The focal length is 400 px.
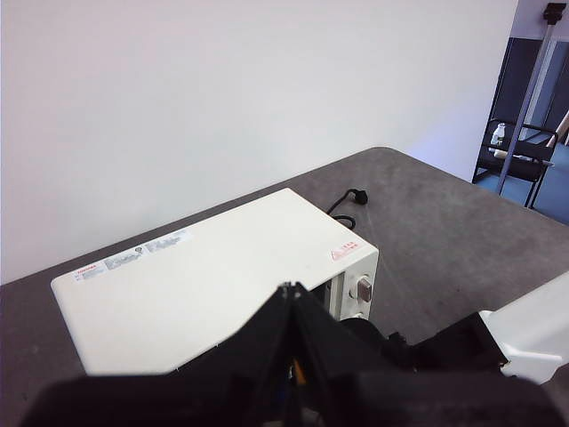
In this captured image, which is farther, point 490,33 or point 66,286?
point 490,33

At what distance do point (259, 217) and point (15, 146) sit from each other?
44.2cm

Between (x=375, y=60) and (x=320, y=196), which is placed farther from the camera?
(x=375, y=60)

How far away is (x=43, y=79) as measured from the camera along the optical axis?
0.661 metres

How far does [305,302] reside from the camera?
4.42 inches

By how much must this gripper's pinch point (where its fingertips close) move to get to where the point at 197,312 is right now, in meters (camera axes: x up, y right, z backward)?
(-0.081, -0.103, -0.311)

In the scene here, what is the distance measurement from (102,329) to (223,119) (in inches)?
23.07

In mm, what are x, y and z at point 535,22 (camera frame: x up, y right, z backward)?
(717, 913, -1512)

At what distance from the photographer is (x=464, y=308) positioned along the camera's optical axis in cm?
72.1

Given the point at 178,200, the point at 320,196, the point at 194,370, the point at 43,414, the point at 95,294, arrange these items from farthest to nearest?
1. the point at 320,196
2. the point at 178,200
3. the point at 95,294
4. the point at 194,370
5. the point at 43,414

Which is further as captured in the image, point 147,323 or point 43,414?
point 147,323

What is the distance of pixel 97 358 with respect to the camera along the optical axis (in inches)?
15.51

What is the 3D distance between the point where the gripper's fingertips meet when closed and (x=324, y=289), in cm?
41.5

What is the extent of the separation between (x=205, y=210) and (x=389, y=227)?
0.442m

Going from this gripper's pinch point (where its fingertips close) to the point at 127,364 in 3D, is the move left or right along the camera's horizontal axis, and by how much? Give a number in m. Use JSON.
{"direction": "left", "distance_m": 0.158}

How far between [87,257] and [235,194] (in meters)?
0.363

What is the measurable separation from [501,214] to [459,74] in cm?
62.8

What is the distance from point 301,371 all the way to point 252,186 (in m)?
0.956

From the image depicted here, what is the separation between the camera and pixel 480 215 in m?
0.949

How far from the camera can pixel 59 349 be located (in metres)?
0.644

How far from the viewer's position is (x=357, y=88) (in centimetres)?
111.3

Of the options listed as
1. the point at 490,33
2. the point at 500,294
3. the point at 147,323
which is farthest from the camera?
the point at 490,33

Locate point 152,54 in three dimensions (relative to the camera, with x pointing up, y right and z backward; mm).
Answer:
(294, -257, -748)

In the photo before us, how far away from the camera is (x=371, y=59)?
1.094 metres

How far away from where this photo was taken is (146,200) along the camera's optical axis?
88.0 cm

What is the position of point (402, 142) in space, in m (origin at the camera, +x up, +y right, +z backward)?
(0.239, 0.371, -1.355)

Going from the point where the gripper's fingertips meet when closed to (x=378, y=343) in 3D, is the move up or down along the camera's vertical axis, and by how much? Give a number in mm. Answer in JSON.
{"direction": "down", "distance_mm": 105}
